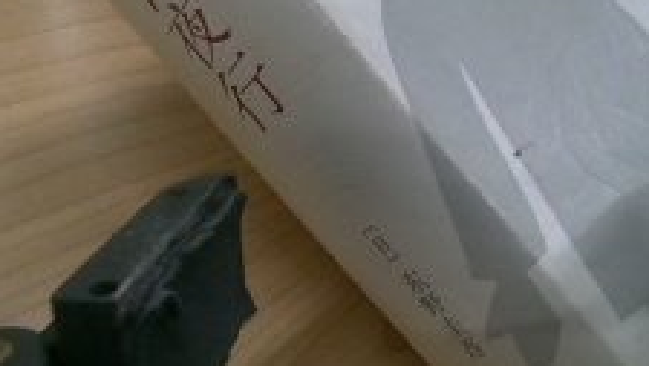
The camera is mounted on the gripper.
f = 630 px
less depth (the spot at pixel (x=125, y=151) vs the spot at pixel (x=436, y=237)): spot at pixel (x=436, y=237)
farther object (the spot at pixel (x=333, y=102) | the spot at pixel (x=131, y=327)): spot at pixel (x=333, y=102)
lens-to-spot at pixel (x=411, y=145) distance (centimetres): 8.7
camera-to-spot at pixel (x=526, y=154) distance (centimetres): 9.0
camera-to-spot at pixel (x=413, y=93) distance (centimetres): 8.6
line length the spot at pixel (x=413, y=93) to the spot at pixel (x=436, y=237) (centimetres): 2.1
